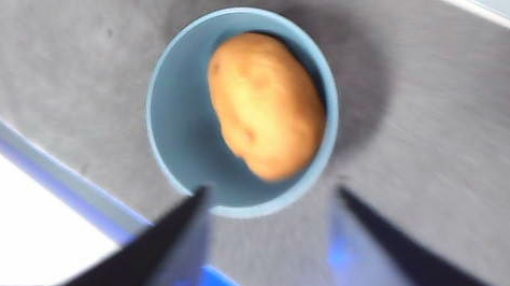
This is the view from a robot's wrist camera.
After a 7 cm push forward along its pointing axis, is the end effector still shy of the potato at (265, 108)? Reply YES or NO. YES
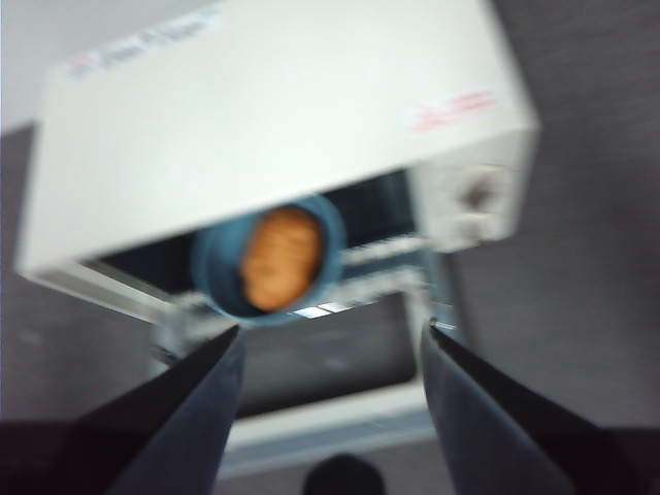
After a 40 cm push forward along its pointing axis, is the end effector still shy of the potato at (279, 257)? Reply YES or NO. NO
